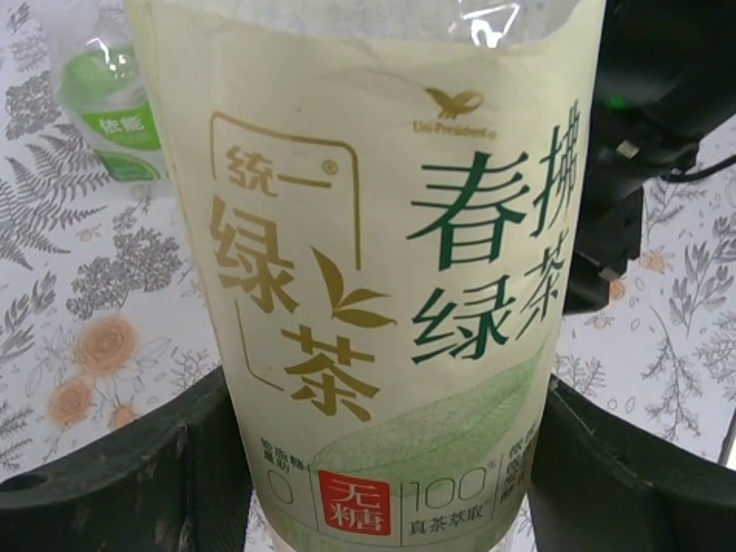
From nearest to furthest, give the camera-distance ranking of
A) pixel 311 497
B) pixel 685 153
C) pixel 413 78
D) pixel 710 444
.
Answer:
pixel 413 78
pixel 311 497
pixel 685 153
pixel 710 444

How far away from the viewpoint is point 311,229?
0.07m

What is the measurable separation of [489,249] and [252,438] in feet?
0.19

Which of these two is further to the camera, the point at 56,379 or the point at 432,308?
the point at 56,379

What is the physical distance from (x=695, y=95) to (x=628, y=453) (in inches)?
6.21

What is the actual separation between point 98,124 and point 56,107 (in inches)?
6.27

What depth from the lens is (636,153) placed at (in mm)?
230

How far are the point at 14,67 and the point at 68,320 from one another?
0.852 ft

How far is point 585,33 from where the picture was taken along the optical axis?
0.07 meters

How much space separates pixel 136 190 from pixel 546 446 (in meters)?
0.42

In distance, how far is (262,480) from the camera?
0.11 meters

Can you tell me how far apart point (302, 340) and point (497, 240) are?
0.095ft

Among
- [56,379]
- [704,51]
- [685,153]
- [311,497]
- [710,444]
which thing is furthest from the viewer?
[56,379]

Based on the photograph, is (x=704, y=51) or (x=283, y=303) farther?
(x=704, y=51)

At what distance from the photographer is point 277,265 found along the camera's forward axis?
0.07 metres

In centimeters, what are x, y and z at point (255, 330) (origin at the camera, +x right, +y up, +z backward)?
(-1.6, -0.8, -8.5)

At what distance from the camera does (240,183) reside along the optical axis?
2.80 inches

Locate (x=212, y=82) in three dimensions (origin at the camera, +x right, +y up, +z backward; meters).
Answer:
(-0.017, 0.021, -0.067)

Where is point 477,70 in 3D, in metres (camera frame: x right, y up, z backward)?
(0.011, 0.020, -0.061)

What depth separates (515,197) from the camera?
7.0 centimetres

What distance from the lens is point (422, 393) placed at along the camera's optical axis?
0.08m

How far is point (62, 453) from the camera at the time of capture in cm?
37.7

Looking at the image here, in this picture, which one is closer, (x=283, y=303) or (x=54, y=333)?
(x=283, y=303)
